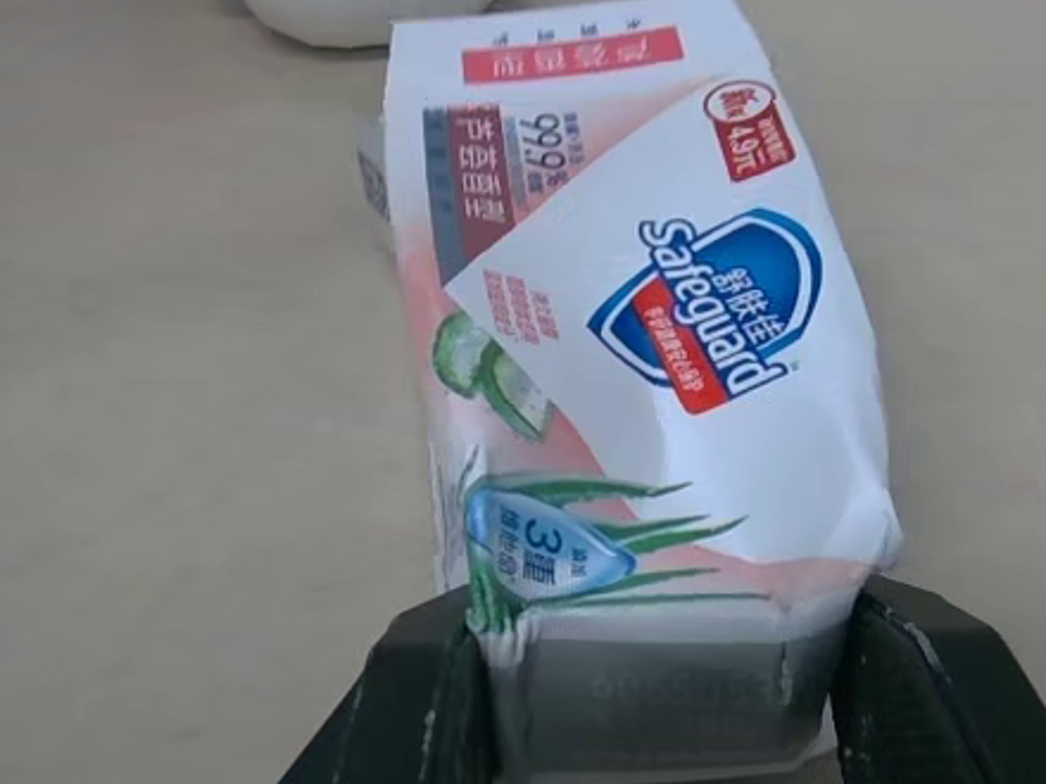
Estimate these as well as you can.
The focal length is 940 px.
the pack at pixel [628, 400] distance from lens (cm) ... 9.7
the pack at pixel [628, 400]_width (cm) ... 4.8
